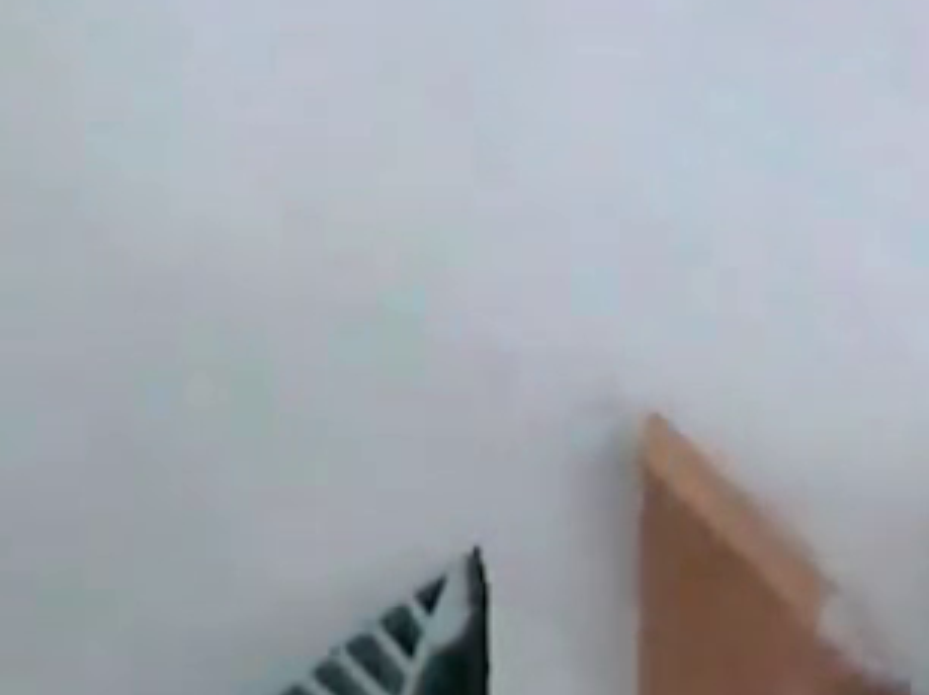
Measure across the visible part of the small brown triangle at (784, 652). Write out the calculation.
Physical span ≈ 2.2 cm
Edges: (640, 654), (880, 652)
Span in the image = sqrt((880 - 640)^2 + (654 - 652)^2) = 240 px
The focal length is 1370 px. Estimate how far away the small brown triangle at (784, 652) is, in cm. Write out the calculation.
Distance = focal length * physical span / span in the image = 1370 * 2.2 / 240 = 12.6 cm
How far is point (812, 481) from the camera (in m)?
0.123
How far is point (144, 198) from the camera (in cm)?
12.9
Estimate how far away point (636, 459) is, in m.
0.126
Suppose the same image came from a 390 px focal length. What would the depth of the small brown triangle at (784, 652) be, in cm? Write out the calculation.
Distance = focal length * physical span / span in the image = 390 * 2.2 / 240 = 3.6 cm
